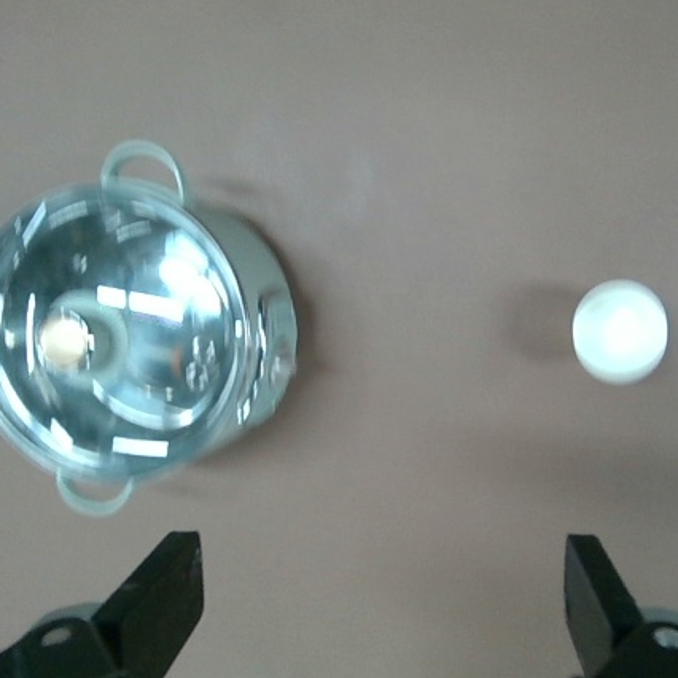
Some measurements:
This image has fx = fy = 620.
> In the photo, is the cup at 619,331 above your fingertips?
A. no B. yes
B. yes
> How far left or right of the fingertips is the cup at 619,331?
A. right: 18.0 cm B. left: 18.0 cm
A. right: 18.0 cm
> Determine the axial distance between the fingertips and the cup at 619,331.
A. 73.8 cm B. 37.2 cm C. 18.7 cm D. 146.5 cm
B. 37.2 cm
